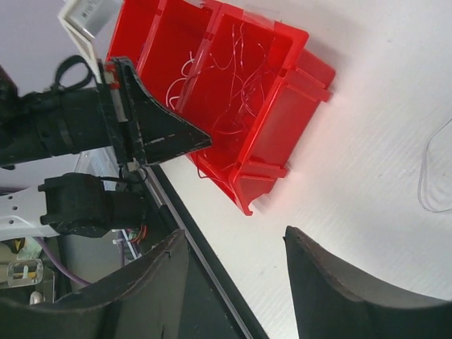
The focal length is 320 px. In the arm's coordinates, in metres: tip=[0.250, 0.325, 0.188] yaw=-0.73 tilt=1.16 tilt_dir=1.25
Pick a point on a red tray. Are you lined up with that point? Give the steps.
Red tray: at (235, 72)
Where the gripper would land if lowered vertically: (374, 234)
Offset right in the image ~ -0.131 m
Offset up in the image ~ 0.185 m
Image right, in the arm's axes = (cos(yaw), sin(yaw)) = (cos(-0.73), sin(-0.73)) = (0.745, -0.667)
Image up, in the arm's axes = (-sin(yaw), cos(yaw)) = (0.667, 0.745)
Move = offset right * image right + offset up * image up = -0.131 * (0.745, -0.667) + 0.185 * (0.667, 0.745) = (0.026, 0.225) m
New position = tip + move = (0.250, 0.325) + (0.026, 0.225) = (0.276, 0.550) m
Length of the move = sqrt(0.026**2 + 0.225**2) = 0.226 m
Lined up (within 0.02 m)? 0.226 >= 0.02, so no
